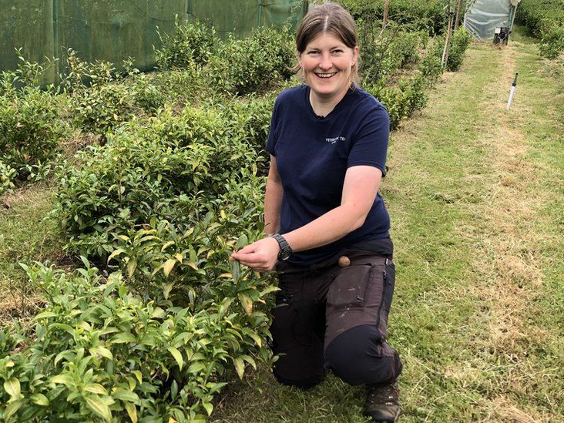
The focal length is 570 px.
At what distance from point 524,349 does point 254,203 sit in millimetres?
1651

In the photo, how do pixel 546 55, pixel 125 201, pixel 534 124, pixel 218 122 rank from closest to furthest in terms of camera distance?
pixel 125 201, pixel 218 122, pixel 534 124, pixel 546 55

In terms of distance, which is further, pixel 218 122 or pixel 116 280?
pixel 218 122

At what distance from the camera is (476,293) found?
12.1ft

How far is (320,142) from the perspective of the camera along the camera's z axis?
2384 mm

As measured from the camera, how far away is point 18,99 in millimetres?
4694

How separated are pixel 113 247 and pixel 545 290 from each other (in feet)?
8.98

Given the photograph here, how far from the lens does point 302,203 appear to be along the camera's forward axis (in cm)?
246

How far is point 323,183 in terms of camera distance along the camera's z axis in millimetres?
2371

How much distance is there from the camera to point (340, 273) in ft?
7.89

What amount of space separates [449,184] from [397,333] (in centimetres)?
282

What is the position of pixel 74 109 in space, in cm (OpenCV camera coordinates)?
(-190, -94, 516)

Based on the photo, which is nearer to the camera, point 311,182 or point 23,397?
point 23,397

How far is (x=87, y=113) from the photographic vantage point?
203 inches

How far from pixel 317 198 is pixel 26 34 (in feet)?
16.6

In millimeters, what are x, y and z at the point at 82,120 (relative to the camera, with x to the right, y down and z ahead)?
(-1797, -817, 5063)

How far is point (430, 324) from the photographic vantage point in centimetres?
329

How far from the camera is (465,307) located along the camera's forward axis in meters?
3.51

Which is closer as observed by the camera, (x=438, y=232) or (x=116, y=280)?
(x=116, y=280)

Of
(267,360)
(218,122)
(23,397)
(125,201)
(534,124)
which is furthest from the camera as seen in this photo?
(534,124)

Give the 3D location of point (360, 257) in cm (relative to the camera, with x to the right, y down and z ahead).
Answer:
(33, 19, 242)

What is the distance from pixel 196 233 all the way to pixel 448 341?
5.21 ft

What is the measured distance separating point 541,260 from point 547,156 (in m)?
3.05
